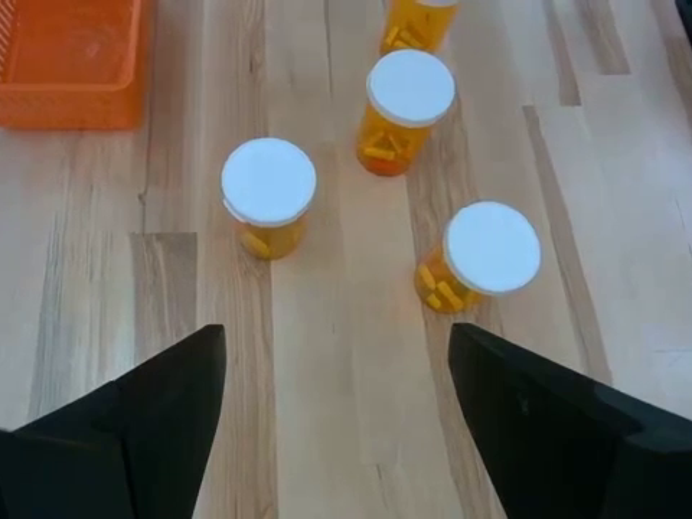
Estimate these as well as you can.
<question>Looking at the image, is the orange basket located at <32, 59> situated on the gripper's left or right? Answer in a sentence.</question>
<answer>From the hand's current position, the orange basket located at <32, 59> is to the left.</answer>
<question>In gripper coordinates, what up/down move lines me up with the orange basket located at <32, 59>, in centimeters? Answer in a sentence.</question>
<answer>The up/down offset of the orange basket located at <32, 59> from the tool axis, in the gripper's frame, is 7.8 cm up.</answer>
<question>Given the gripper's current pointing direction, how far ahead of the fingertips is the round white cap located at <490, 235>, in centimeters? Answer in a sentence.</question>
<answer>Counting only the direction the gripper points, the round white cap located at <490, 235> is ahead of the jaw tips by 11.3 cm.</answer>
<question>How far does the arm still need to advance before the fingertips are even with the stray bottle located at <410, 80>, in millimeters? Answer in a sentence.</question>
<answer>Along where the gripper points, the separation between its tips and the stray bottle located at <410, 80> is 166 mm.</answer>
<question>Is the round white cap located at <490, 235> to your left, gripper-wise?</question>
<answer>No</answer>
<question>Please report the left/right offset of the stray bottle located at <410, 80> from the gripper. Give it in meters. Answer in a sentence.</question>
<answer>Lining my fingers up with the stray bottle located at <410, 80> takes a sideways move of 0.047 m to the right.</answer>
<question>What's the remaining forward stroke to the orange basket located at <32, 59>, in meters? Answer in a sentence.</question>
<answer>The fingertips would draw level with the orange basket located at <32, 59> after a forward move of 0.240 m.</answer>
